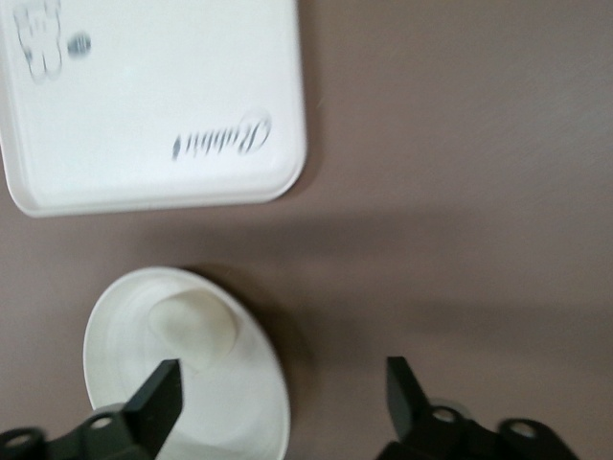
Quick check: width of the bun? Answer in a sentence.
It measures about 0.06 metres.
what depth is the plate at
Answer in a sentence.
I'd say 0.30 metres.
